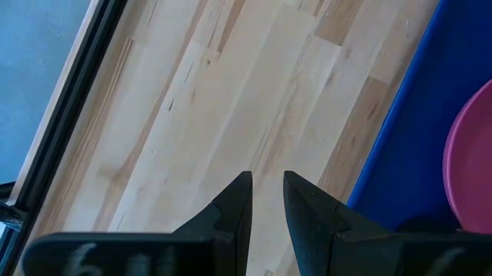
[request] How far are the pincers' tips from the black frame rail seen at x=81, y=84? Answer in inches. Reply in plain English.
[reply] roughly 12.7 inches
